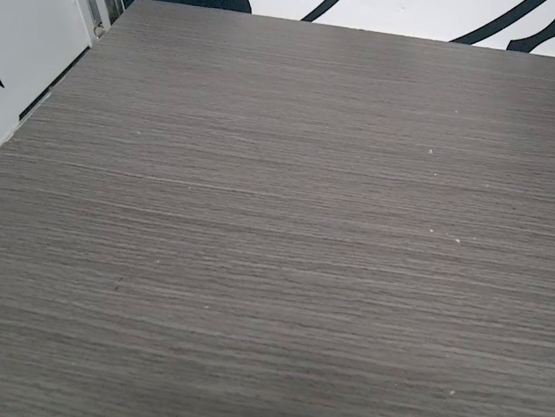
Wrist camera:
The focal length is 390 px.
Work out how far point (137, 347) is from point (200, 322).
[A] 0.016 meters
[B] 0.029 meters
B
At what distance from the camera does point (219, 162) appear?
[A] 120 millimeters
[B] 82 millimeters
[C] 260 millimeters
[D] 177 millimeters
C
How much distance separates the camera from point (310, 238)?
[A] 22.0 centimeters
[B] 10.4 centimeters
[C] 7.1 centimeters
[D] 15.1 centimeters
A
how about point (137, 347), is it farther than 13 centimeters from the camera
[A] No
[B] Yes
B
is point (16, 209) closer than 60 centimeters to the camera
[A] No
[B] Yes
B
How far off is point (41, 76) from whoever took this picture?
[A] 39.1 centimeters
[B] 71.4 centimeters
A
